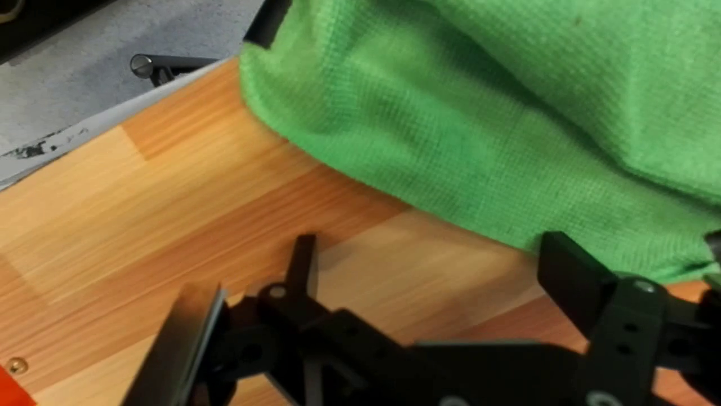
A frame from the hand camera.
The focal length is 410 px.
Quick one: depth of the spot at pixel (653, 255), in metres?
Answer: 0.15 m.
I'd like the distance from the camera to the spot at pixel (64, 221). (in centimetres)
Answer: 16 cm.
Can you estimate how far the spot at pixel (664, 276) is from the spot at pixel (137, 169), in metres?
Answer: 0.20 m.
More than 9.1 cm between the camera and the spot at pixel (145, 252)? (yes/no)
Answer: Yes.
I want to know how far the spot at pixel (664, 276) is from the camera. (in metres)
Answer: 0.15 m.
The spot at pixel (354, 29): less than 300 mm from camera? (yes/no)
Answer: Yes.
